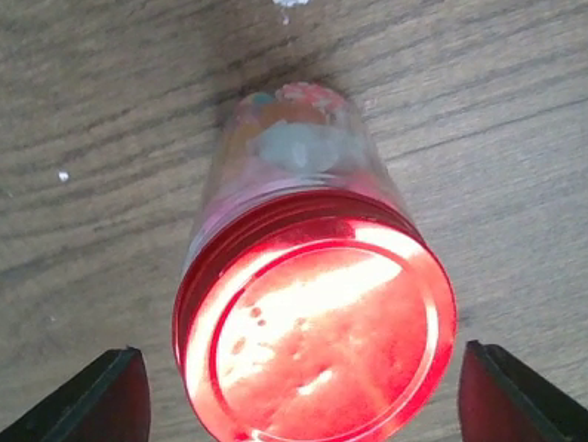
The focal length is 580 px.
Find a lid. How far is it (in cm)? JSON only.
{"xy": [311, 347], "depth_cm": 12.5}
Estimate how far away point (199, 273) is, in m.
0.124
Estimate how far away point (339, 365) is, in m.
0.128
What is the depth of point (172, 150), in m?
0.242
